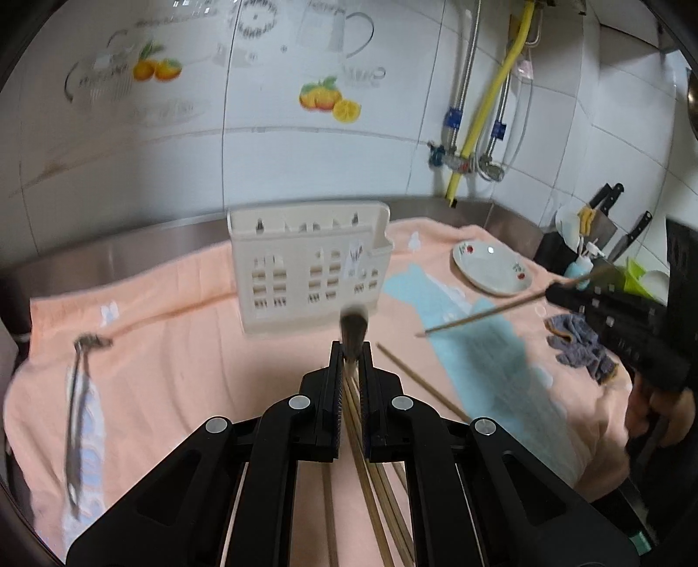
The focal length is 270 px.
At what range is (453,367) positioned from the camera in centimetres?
32.1

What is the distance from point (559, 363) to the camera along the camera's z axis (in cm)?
33.3

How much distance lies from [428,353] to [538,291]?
1.067ft

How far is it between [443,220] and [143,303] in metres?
0.58

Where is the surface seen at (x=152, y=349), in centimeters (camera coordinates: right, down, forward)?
(-24.2, 8.2, 25.4)

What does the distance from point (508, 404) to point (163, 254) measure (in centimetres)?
49.1

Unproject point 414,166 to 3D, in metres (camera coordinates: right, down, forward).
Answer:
(0.119, -0.217, 0.463)

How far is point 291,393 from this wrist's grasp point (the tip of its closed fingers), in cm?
16.6

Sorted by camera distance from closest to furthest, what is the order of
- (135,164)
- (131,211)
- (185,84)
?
(185,84) → (135,164) → (131,211)

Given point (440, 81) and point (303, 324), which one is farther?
point (440, 81)

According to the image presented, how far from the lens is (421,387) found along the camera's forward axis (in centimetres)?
29.1

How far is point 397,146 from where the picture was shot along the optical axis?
0.42 meters

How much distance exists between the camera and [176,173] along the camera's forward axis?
10.67 inches

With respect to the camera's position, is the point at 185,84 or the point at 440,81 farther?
the point at 440,81

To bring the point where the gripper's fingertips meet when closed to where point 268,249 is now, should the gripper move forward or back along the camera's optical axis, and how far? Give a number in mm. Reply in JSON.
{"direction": "forward", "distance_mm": 117}

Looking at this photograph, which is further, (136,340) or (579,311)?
(136,340)

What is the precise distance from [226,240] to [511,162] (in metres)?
0.67

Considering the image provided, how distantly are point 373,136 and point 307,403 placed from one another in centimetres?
41.4

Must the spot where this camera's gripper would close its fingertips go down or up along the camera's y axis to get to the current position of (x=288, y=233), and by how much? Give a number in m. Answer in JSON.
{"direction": "up", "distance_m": 0.080}

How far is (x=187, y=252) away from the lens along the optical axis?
313 millimetres

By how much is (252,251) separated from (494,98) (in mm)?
504

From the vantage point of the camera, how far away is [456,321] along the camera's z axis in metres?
0.39

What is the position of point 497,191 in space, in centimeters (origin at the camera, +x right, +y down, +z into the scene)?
(39.6, -24.7, 62.5)

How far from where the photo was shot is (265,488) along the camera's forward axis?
0.136 ft

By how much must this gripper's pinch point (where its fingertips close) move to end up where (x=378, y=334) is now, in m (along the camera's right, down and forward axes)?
(0.037, 0.036, 0.223)

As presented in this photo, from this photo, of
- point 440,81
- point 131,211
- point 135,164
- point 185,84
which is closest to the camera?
point 185,84

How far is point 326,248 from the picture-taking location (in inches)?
10.78
